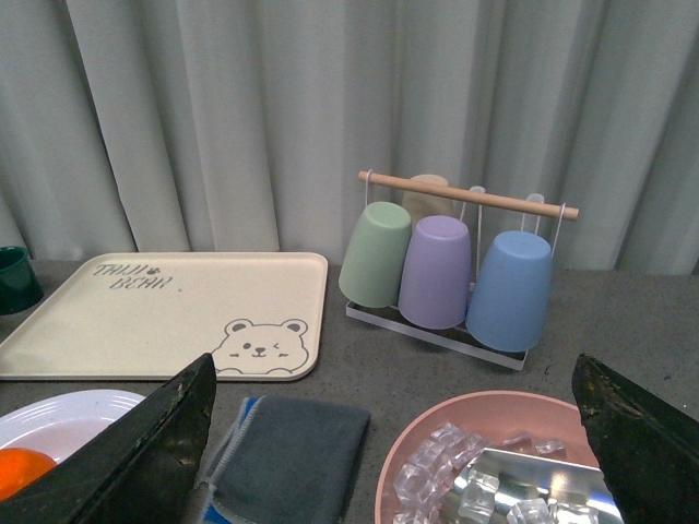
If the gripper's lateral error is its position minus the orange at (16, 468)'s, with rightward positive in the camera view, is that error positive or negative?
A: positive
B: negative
A
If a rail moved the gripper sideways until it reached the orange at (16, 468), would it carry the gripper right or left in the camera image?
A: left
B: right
A
